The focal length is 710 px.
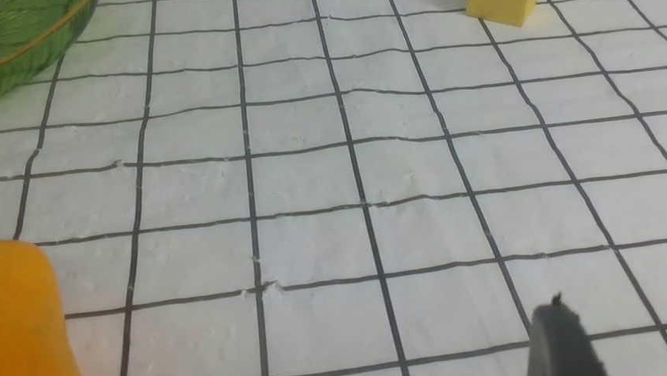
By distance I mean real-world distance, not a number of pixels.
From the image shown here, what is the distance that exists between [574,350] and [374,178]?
238mm

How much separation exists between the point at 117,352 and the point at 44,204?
90 millimetres

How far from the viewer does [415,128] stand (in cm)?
36.2

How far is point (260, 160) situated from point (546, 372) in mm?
260

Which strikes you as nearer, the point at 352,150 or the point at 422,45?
the point at 352,150

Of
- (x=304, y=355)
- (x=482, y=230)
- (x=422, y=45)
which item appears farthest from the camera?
(x=422, y=45)

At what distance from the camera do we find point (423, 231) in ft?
1.02

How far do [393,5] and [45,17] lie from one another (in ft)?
0.70

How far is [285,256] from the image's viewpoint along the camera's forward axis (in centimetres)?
30.1

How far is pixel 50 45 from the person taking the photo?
0.37 meters

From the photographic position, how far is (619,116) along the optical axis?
373 millimetres

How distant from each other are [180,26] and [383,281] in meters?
0.22

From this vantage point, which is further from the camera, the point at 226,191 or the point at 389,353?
the point at 226,191

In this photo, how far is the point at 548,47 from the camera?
0.42 m

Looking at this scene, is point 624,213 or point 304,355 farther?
point 624,213

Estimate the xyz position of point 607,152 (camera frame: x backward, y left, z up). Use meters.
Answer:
(-0.352, -0.136, 0.018)

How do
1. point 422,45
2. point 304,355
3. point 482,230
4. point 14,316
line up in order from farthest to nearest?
1. point 422,45
2. point 482,230
3. point 304,355
4. point 14,316

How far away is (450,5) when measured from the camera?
1.474 feet

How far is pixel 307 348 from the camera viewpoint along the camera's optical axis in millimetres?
269

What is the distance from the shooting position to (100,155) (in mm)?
343

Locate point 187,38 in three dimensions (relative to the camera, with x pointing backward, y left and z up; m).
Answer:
(-0.417, 0.086, 0.088)

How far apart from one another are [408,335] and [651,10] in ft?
0.98

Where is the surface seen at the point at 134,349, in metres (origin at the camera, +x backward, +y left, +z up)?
(-0.268, 0.075, -0.060)
